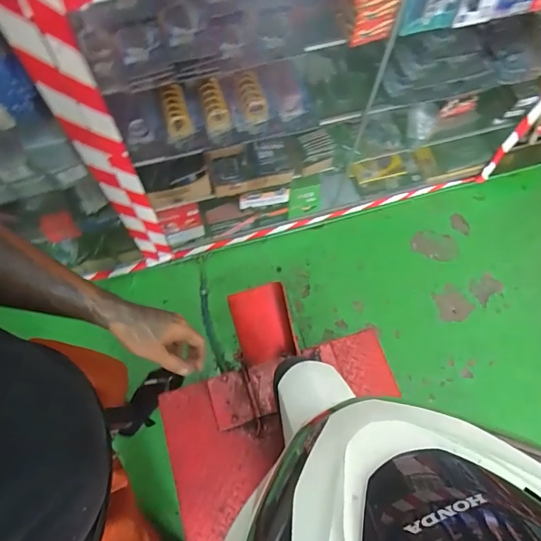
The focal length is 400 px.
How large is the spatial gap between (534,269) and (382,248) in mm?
563

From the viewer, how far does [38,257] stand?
474mm

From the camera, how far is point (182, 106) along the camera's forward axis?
100.3cm

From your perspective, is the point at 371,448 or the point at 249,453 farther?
the point at 249,453

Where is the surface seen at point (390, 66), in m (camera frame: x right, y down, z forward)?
(0.332, -0.564, 1.105)

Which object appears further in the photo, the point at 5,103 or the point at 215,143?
the point at 215,143

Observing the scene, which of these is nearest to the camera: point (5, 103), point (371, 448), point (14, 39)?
point (371, 448)

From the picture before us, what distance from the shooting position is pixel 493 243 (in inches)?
60.19

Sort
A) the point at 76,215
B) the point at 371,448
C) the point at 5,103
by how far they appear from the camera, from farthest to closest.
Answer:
the point at 76,215 > the point at 5,103 > the point at 371,448

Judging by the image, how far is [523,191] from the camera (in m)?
1.612

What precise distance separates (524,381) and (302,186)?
0.998 metres

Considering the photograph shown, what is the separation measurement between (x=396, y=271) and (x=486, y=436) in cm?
110.7

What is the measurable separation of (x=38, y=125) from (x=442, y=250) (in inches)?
53.01

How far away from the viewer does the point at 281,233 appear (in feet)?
4.950

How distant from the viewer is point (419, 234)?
1525 mm

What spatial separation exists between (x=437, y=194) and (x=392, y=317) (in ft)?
1.781

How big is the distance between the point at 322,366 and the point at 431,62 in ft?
2.682

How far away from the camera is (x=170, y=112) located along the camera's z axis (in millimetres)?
1011

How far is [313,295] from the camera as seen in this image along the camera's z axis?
1.473m

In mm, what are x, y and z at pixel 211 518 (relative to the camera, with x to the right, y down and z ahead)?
(-156, 661, 1066)

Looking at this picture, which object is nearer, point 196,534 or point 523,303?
point 196,534

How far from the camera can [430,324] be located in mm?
1451

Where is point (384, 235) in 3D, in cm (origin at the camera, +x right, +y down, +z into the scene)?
(43.4, -13.2, 152.1)
